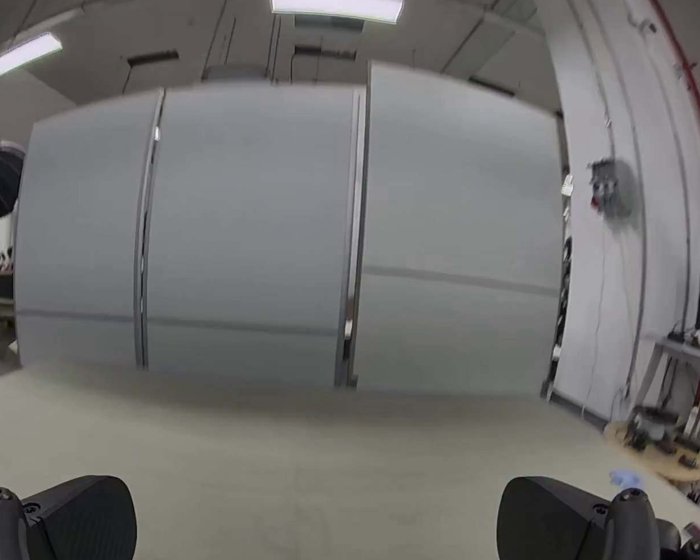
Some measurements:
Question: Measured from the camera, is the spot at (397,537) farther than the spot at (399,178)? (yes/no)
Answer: no

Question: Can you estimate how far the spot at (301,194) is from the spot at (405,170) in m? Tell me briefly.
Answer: Best guess: 0.49 m.

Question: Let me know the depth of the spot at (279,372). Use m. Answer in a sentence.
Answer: The camera is 1.44 m from the spot at (279,372).

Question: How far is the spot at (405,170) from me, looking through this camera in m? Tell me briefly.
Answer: Roughly 1.50 m.

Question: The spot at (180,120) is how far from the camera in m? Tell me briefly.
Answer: Estimated at 1.37 m.

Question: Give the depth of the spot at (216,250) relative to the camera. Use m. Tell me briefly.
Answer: Close to 1.40 m.

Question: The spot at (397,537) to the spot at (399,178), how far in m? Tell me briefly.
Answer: Roughly 1.41 m.

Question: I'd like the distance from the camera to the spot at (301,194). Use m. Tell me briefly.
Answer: About 1.45 m from the camera.

